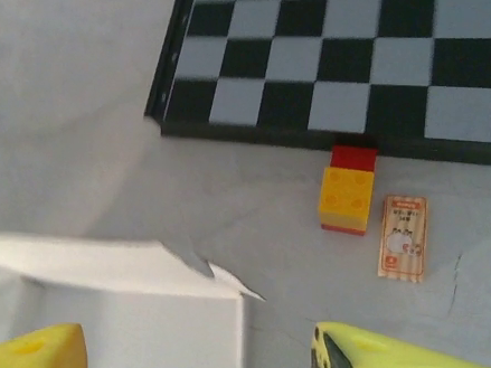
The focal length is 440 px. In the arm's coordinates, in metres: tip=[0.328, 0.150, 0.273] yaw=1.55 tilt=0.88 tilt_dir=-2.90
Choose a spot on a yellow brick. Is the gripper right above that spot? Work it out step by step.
Yellow brick: pixel (346, 195)
Where the gripper would land: (299, 352)
Gap right in the picture ≈ 0.044 m
Gap up in the picture ≈ 0.095 m
Picture right, in the arm's axes = (cos(yaw), sin(yaw)) = (cos(1.55), sin(1.55)) = (0.021, 1.000)
Picture up, in the arm's axes = (-sin(yaw), cos(yaw)) = (-1.000, 0.021)
Move = gap right × picture right + gap up × picture up = 0.044 × (0.021, 1.000) + 0.095 × (-1.000, 0.021) = (-0.094, 0.046) m
Goal = tip + move = (0.328, 0.150) + (-0.094, 0.046) = (0.234, 0.196) m
Length of the move = √((-0.094)² + 0.046²) = 0.105 m
Lined up (within 0.02 m)? 0.105 ≥ 0.02, so no
